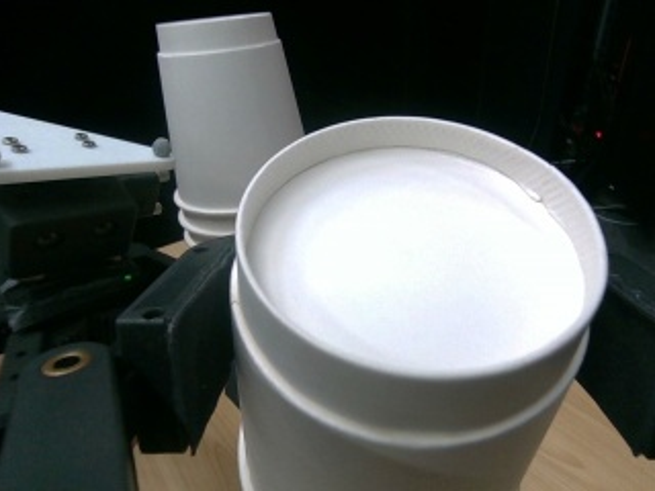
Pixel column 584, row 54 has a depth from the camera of 180 centimeters.
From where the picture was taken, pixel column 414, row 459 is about 6 centimeters away.
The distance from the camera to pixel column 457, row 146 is 9 centimeters.
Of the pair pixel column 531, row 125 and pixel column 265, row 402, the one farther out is pixel column 531, row 125.
